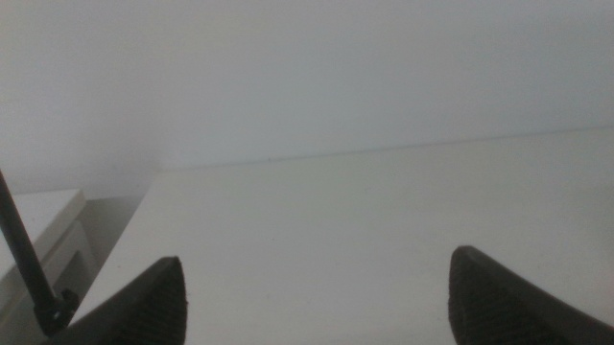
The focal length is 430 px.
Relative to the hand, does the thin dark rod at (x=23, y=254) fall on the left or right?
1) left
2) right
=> 1
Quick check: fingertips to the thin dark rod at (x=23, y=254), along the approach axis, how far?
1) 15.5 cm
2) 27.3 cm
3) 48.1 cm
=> 2
